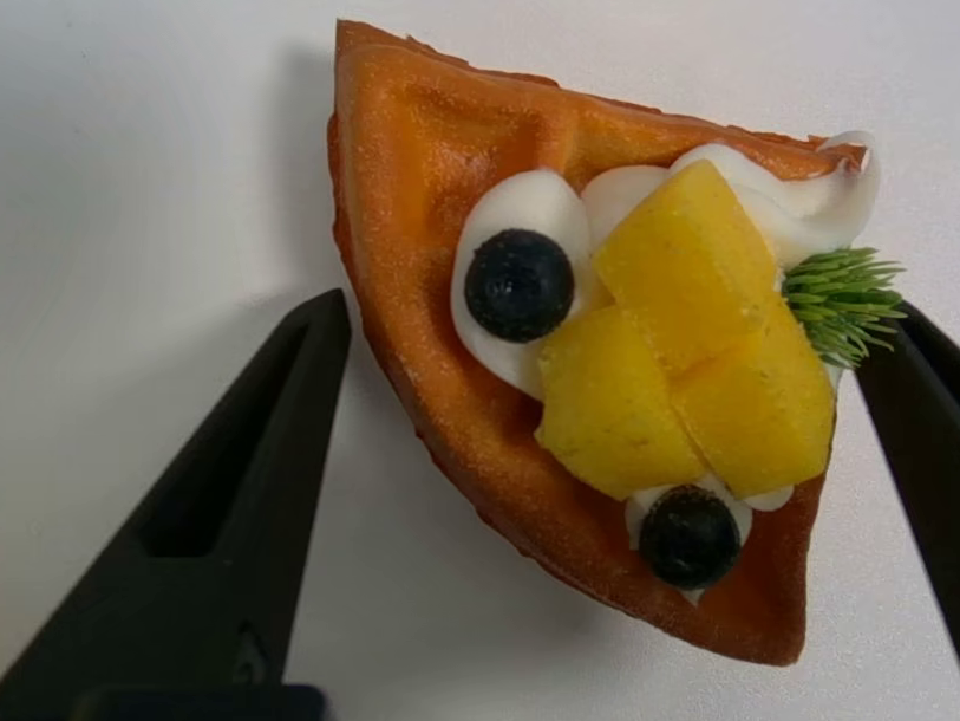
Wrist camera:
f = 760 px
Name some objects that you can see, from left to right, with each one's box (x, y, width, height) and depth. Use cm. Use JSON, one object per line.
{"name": "yellow object", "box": [535, 306, 170, 193], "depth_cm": 8.7}
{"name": "yellow object", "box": [593, 161, 190, 214], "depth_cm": 8.5}
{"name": "yellow object", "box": [672, 303, 163, 195], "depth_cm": 8.6}

